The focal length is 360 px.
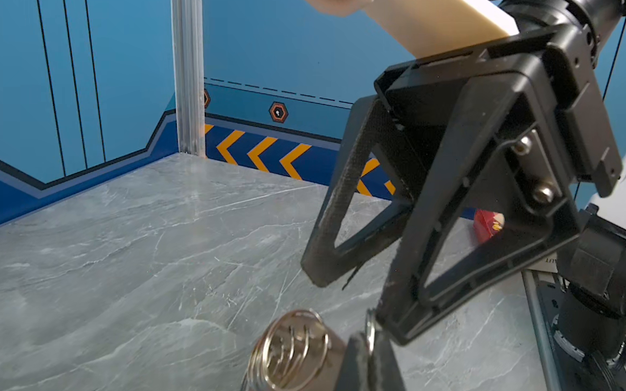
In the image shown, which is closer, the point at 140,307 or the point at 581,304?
the point at 581,304

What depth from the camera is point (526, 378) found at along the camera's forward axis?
0.36 meters

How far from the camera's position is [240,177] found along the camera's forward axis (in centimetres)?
75.4

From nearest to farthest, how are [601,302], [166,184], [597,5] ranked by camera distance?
[597,5] < [601,302] < [166,184]

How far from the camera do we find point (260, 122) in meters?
0.83

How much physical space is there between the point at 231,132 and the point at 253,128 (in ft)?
0.20

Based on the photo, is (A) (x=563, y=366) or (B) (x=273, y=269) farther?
(B) (x=273, y=269)

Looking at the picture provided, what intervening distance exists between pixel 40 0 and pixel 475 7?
0.68 metres

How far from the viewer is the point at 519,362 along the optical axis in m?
0.38

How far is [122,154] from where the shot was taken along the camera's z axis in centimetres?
77.3

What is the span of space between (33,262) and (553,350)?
61.5 centimetres

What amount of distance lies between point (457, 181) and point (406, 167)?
70 mm

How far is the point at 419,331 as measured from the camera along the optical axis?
0.377 feet

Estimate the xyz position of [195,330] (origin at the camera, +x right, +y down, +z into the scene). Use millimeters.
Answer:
(-115, 126, 421)

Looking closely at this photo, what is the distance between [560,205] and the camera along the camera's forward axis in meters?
0.12

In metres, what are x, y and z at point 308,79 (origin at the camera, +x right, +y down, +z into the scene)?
(-0.006, -0.231, 0.749)

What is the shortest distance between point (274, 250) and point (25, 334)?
258 millimetres

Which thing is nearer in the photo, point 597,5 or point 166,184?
point 597,5

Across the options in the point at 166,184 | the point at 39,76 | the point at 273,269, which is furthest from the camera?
the point at 166,184

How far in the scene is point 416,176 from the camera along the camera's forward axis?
178mm

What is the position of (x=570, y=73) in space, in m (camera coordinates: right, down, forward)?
(0.083, -0.037, 0.102)

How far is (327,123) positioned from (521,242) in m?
0.67

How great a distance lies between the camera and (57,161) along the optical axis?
2.189 ft
